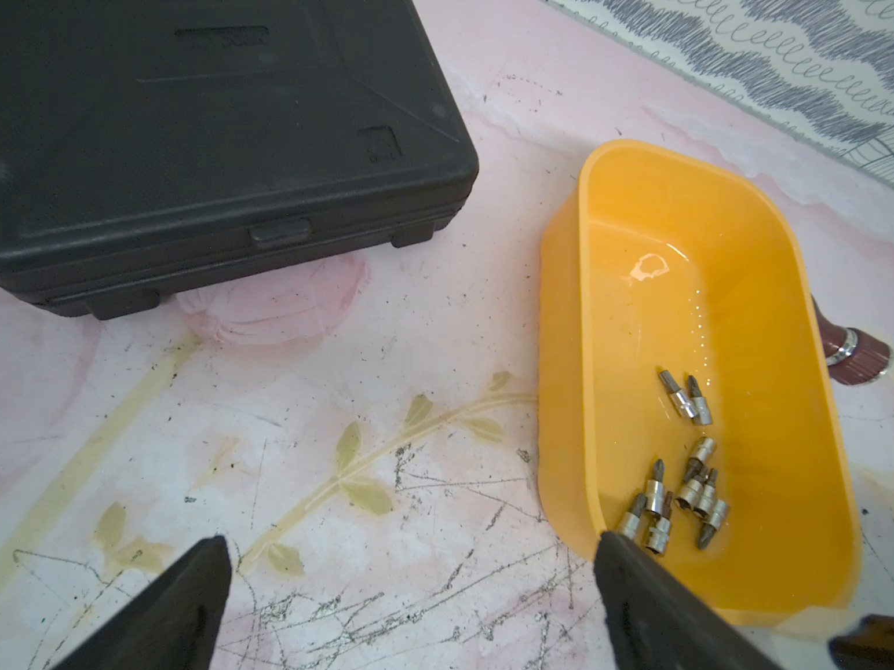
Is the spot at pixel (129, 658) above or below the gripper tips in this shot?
Below.

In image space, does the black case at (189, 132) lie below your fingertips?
No.

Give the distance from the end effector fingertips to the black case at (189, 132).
About 0.19 m.

